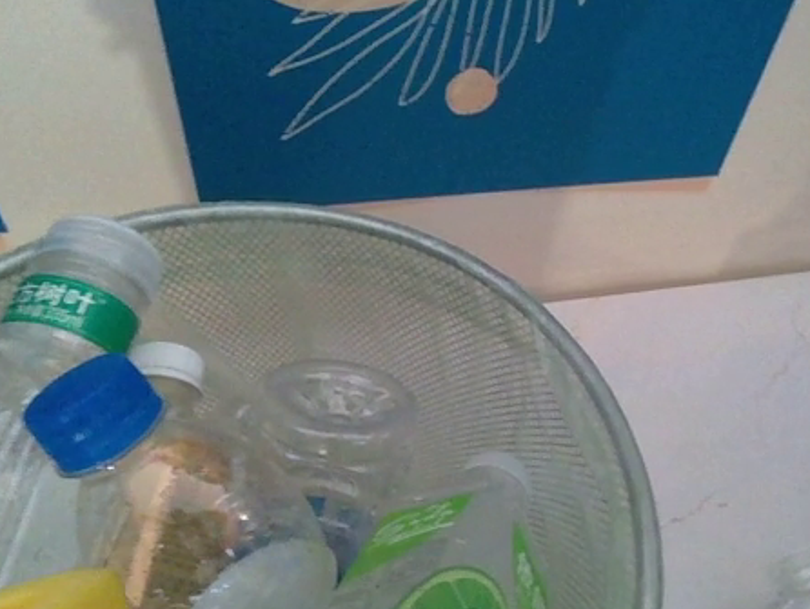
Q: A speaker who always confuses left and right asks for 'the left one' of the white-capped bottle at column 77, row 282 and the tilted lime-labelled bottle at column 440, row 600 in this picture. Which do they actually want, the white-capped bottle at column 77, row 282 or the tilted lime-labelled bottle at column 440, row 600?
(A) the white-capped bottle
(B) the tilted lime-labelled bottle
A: B
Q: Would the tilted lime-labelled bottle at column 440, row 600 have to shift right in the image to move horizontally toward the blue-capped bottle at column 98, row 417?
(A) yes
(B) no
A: B
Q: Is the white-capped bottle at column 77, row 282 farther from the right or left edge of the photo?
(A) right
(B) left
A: A
